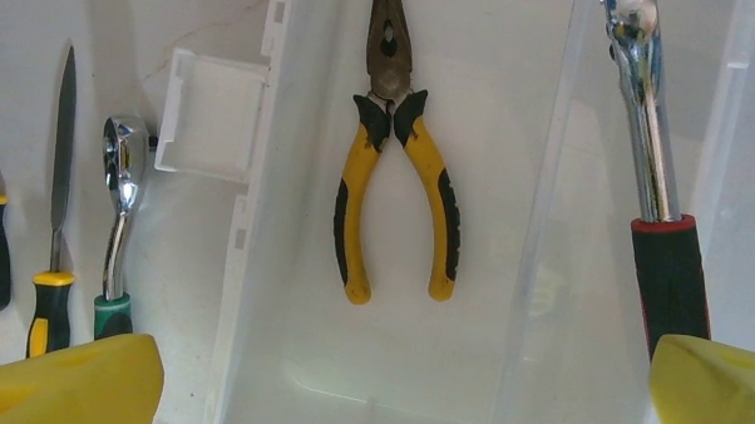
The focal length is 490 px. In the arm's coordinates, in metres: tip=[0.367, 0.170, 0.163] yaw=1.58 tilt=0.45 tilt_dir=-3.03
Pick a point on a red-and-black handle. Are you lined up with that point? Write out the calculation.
Red-and-black handle: at (670, 279)
Where the gripper would land: (419, 249)
Gap right in the picture ≈ 0.076 m
Gap up in the picture ≈ 0.004 m
Picture right, in the arm's axes = (cos(yaw), sin(yaw)) = (cos(1.58), sin(1.58)) = (-0.009, 1.000)
Picture up, in the arm's axes = (-sin(yaw), cos(yaw)) = (-1.000, -0.009)
Move = gap right * picture right + gap up * picture up = 0.076 * (-0.009, 1.000) + 0.004 * (-1.000, -0.009) = (-0.005, 0.076) m
New position = tip + move = (0.367, 0.170) + (-0.005, 0.076) = (0.362, 0.246) m
Length of the move = sqrt((-0.005)^2 + 0.076^2) = 0.076 m
Lined up (within 0.02 m)? 0.076 >= 0.02, so no
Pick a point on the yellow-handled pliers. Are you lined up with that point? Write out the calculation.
Yellow-handled pliers: at (390, 82)
Where the gripper would land: (419, 249)
Gap right in the picture ≈ -0.013 m
Gap up in the picture ≈ 0.077 m
Picture right, in the arm's axes = (cos(yaw), sin(yaw)) = (cos(1.58), sin(1.58)) = (-0.009, 1.000)
Picture up, in the arm's axes = (-sin(yaw), cos(yaw)) = (-1.000, -0.009)
Move = gap right * picture right + gap up * picture up = -0.013 * (-0.009, 1.000) + 0.077 * (-1.000, -0.009) = (-0.077, -0.014) m
New position = tip + move = (0.367, 0.170) + (-0.077, -0.014) = (0.290, 0.156) m
Length of the move = sqrt((-0.077)^2 + (-0.014)^2) = 0.078 m
Lined up (within 0.02 m)? 0.078 >= 0.02, so no
